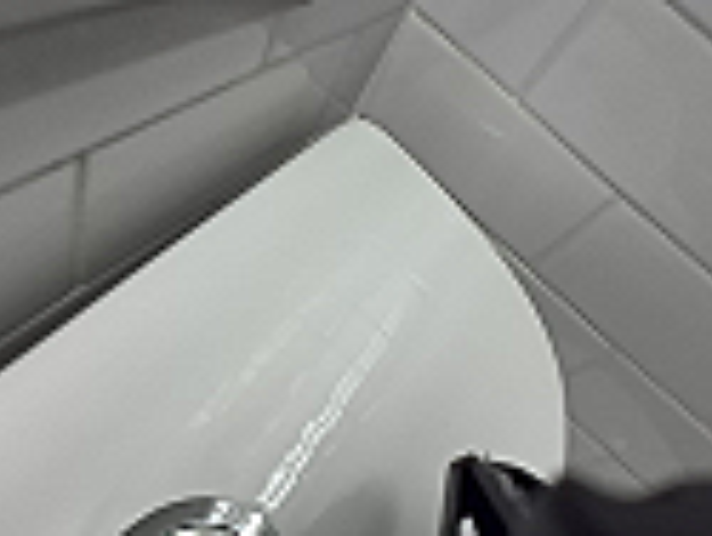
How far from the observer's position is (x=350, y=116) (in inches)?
13.82

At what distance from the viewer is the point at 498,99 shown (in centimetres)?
29.5

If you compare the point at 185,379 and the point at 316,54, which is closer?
the point at 185,379

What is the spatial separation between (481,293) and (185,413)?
0.161m

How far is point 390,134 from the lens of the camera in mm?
341

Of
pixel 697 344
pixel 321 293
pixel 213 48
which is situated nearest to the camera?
pixel 213 48

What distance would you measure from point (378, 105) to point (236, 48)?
0.512 feet

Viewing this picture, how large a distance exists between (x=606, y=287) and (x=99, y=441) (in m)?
0.285

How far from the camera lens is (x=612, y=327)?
12.67 inches

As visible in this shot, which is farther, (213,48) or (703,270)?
(703,270)

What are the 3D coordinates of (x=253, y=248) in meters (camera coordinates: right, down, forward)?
(-0.046, -0.009, 0.232)

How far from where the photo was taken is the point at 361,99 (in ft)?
1.109

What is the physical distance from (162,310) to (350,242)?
0.313ft

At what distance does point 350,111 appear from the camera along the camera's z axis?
344 mm

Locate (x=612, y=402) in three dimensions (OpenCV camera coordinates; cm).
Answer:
(18.3, 9.6, 34.7)

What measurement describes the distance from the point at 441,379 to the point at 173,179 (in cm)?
14.7

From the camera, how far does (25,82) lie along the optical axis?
131 mm

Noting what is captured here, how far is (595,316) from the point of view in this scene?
0.326m

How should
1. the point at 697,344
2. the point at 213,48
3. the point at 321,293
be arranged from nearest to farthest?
the point at 213,48
the point at 321,293
the point at 697,344

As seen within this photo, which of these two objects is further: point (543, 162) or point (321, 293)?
point (543, 162)

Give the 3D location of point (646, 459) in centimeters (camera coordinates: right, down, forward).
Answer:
(21.2, 14.0, 35.1)

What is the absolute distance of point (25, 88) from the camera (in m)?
0.132
